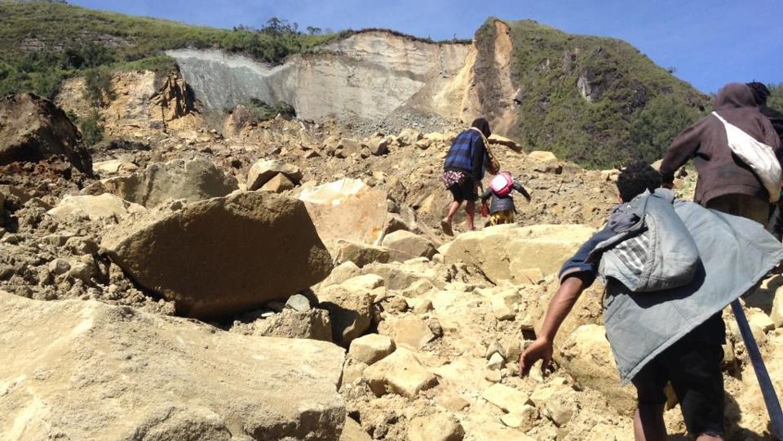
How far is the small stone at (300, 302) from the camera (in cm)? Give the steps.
Endpoints: (286, 300), (311, 308)
Actual size ≈ 12.2 cm
Apparent size = √((311 - 286)² + (308 - 300)²) = 26 px
Focal length ≈ 660 px
Depth = focal length · actual size / apparent size = 660 · 12.2 / 26 = 309.7 cm
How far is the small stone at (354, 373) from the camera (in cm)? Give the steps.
Endpoints: (341, 384), (368, 365)
Actual size ≈ 14.5 cm
Apparent size = √((368 - 341)² + (384 - 365)²) = 33 px
Depth = focal length · actual size / apparent size = 660 · 14.5 / 33 = 290.0 cm
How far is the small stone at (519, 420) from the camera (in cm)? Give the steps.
Endpoints: (500, 417), (537, 417)
Actual size ≈ 14.9 cm
Apparent size = 537 - 500 = 37 px
Depth = focal length · actual size / apparent size = 660 · 14.9 / 37 = 265.8 cm
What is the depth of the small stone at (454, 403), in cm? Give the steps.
Endpoints: (435, 397), (469, 405)
Actual size ≈ 14.9 cm
Apparent size = √((469 - 435)² + (405 - 397)²) = 35 px
Depth = focal length · actual size / apparent size = 660 · 14.9 / 35 = 281.0 cm
